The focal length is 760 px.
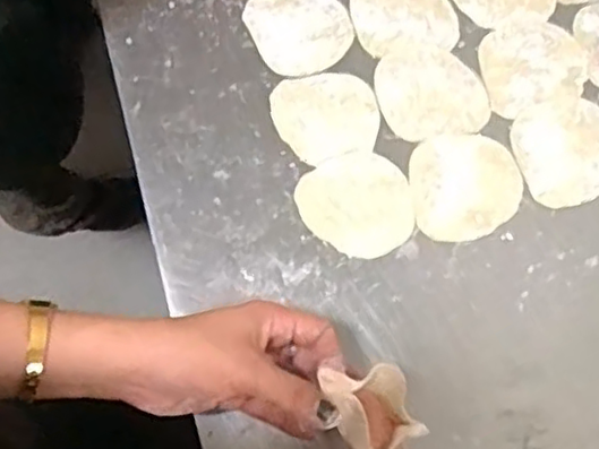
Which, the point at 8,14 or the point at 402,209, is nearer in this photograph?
the point at 402,209

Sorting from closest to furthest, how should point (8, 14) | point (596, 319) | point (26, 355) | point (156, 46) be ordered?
1. point (26, 355)
2. point (596, 319)
3. point (156, 46)
4. point (8, 14)

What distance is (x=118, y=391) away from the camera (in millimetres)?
399

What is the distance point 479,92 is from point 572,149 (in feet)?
0.256

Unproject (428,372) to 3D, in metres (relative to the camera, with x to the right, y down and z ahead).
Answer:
(0.083, 0.095, 0.490)

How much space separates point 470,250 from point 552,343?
0.080m

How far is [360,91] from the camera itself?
0.556 m

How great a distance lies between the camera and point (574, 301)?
508mm

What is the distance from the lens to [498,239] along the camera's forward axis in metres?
0.520

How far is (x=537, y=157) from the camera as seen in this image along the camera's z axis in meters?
0.539

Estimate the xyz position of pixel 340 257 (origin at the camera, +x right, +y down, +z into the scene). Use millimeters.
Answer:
(28, 22, 515)

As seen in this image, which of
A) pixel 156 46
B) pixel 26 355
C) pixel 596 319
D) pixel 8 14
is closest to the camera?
pixel 26 355

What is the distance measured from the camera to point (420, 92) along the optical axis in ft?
1.826

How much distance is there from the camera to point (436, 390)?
1.597 ft

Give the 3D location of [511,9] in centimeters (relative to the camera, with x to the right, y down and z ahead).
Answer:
(16.2, -16.5, 58.0)

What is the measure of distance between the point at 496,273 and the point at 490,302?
0.021m

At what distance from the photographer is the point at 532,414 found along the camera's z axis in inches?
19.04

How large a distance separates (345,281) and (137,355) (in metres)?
0.168

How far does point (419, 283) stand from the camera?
0.510 m

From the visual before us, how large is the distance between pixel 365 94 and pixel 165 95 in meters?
0.146

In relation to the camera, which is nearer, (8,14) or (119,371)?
(119,371)

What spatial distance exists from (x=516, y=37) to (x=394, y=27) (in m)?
0.093
